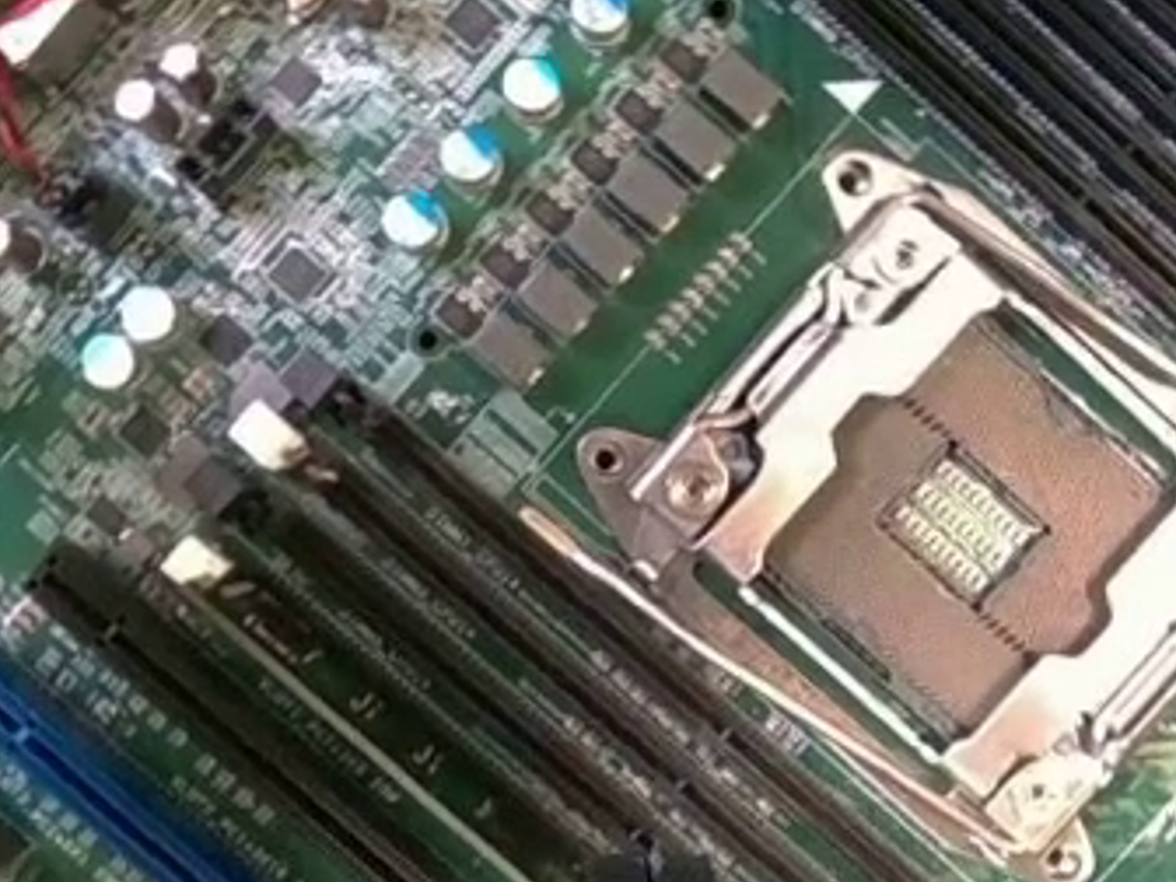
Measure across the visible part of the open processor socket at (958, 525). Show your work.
True size ≈ 7.2 cm
Edge pixels: (822, 699), (1119, 323)
Size in pixels = √((1119 - 822)² + (699 - 323)²) = 479 px
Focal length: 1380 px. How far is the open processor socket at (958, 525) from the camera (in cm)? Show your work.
Distance = focal length · true size / size in pixels = 1380 · 7.2 / 479 = 20.7 cm
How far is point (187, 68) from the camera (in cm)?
19.5
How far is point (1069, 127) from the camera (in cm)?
20.4
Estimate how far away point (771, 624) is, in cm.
20.7
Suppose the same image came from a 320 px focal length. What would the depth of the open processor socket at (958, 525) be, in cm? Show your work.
Distance = focal length · true size / size in pixels = 320 · 7.2 / 479 = 4.8 cm
